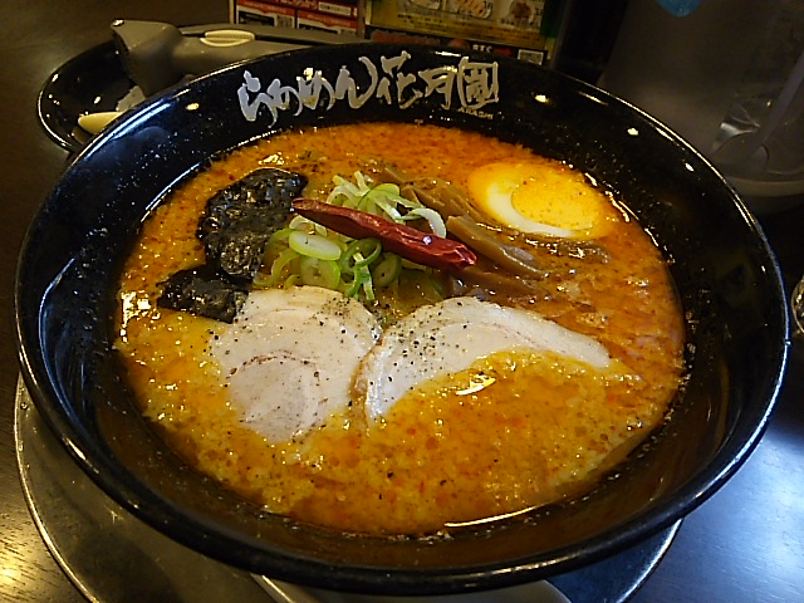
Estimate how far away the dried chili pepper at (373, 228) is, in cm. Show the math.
Edge pixels: (292, 204), (474, 264)
Real size ≈ 5.8 cm
Apparent size = sqrt((474 - 292)^2 + (264 - 204)^2) = 192 px
Focal length ≈ 700 px
Distance = focal length * real size / apparent size = 700 * 5.8 / 192 = 21.1 cm
